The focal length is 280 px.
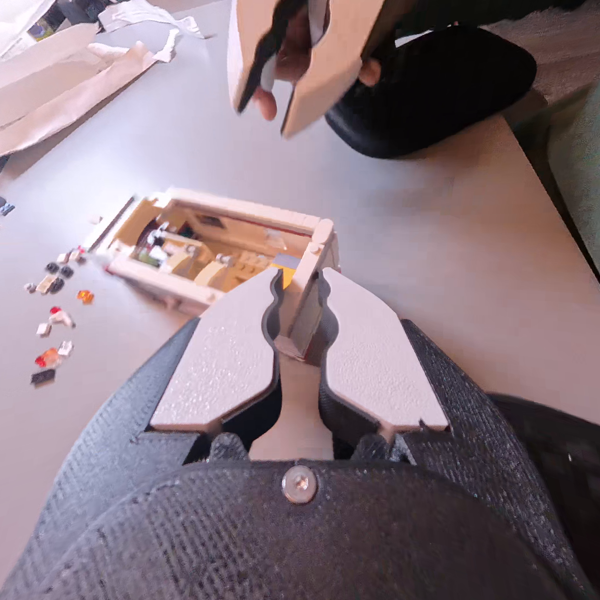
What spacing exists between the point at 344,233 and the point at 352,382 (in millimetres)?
168

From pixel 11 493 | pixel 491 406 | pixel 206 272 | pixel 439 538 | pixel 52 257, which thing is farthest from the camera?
pixel 52 257

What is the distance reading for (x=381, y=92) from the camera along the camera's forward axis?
0.843ft

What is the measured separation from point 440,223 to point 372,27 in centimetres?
12.8

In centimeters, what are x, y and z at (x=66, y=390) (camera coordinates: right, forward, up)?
(-16.9, 20.9, -6.5)

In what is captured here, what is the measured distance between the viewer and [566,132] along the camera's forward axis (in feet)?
0.649

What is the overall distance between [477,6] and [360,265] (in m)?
0.253

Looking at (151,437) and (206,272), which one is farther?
(206,272)

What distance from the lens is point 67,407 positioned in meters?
0.203

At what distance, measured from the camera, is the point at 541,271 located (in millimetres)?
182

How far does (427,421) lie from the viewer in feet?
0.214

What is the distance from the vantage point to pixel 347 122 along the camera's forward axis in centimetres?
25.5

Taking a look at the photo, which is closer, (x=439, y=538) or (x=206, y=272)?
(x=439, y=538)

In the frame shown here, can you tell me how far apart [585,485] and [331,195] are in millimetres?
228

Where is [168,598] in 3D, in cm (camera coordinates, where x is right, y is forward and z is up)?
(-1.8, 4.0, -4.0)

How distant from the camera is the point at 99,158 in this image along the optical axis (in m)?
0.329

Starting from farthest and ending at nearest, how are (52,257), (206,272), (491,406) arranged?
1. (52,257)
2. (206,272)
3. (491,406)

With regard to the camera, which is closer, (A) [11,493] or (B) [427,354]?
(B) [427,354]

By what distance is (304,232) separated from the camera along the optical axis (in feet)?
0.486

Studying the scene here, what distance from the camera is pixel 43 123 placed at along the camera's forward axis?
0.355 m

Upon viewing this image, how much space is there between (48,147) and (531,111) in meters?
0.542

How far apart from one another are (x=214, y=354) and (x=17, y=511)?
0.211 metres

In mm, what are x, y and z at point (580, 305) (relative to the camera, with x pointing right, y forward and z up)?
(170, 169, -3)
